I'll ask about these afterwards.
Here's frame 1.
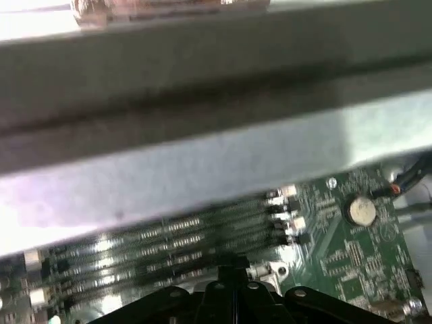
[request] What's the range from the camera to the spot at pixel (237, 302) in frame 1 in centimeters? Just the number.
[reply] 10.6
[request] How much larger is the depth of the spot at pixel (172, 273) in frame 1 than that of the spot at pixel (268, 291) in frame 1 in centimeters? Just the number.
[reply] 5.4
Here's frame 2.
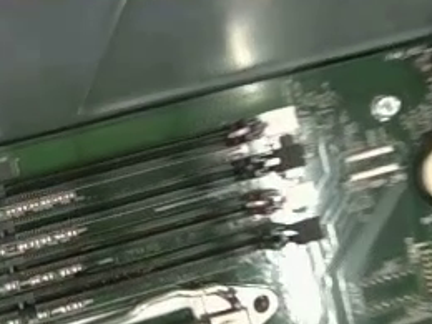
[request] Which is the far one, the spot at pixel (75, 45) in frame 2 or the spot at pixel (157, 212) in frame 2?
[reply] spot at pixel (157, 212) in frame 2
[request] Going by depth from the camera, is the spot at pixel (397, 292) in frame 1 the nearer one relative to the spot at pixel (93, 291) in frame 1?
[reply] No
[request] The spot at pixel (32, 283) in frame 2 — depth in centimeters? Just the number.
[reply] 17.8
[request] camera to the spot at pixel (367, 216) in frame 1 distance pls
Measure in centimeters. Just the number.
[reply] 18.4
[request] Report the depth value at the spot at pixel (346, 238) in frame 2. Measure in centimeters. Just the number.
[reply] 20.5
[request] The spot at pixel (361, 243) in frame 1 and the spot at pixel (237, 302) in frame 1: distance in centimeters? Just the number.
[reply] 12.4
